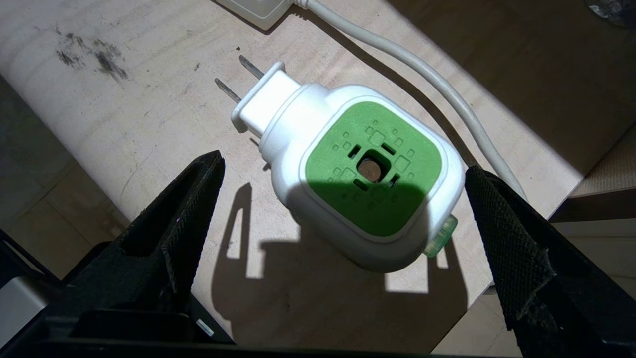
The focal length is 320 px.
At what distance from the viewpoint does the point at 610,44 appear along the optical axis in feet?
0.666

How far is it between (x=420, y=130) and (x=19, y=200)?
49.00 inches

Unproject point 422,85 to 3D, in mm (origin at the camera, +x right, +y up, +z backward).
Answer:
(65, 57, -196)

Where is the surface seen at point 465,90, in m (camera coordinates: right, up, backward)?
(0.092, 0.055, -0.196)

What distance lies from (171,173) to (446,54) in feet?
0.603

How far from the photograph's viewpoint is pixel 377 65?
0.199 meters

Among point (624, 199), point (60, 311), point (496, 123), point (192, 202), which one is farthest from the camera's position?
point (496, 123)

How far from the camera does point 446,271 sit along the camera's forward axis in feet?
0.576

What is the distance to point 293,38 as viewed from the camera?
7.92 inches

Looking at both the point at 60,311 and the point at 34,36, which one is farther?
the point at 34,36

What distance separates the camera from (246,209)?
0.595ft

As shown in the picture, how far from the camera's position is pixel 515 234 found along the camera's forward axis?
86 mm

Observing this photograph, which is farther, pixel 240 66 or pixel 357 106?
pixel 240 66

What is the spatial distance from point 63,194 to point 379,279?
3.596 ft

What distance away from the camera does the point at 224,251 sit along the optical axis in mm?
177

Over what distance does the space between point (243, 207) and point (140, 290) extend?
0.117 m

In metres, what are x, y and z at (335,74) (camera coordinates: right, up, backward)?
(0.011, 0.064, -0.197)

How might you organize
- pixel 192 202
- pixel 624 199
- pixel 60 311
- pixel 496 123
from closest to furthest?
pixel 60 311
pixel 192 202
pixel 624 199
pixel 496 123

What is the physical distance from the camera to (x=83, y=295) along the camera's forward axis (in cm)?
6.2

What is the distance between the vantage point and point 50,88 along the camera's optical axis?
0.646ft

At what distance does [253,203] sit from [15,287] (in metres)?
0.359

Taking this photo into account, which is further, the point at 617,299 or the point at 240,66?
the point at 240,66

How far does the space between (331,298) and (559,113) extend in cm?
17.8
